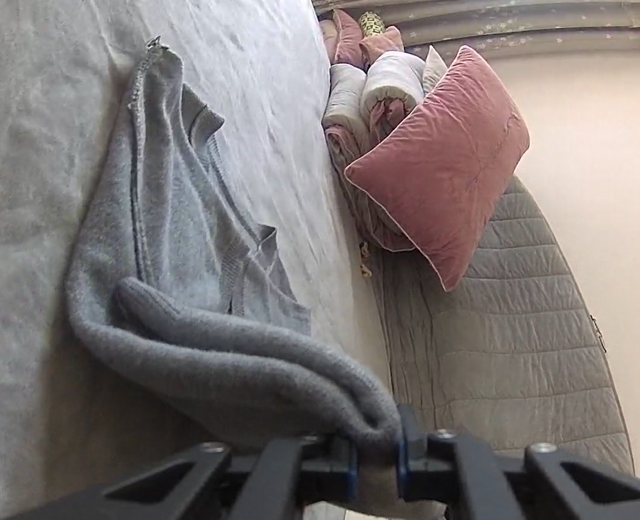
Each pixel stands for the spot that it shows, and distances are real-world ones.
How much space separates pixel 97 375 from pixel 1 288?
55mm

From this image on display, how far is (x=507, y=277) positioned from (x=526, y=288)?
0.220 feet

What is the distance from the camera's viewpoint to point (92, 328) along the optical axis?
0.15 metres

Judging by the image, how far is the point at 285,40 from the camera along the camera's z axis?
2.216 feet

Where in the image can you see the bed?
(2, 78)

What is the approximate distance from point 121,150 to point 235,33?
0.28 meters

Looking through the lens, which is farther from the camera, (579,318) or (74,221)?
(579,318)

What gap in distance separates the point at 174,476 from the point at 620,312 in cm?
151.2

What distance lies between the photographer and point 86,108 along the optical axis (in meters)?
0.18

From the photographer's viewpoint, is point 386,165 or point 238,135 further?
point 386,165

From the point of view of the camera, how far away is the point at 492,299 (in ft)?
3.99

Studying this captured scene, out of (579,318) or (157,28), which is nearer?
(157,28)

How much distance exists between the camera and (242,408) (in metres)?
0.14

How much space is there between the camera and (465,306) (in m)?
1.22

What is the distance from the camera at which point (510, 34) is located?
86.71 inches

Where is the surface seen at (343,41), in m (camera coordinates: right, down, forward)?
(0.079, -0.943, 1.804)

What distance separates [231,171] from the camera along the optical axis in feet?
1.17

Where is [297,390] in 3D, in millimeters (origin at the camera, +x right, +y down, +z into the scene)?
(-7, 37, 127)
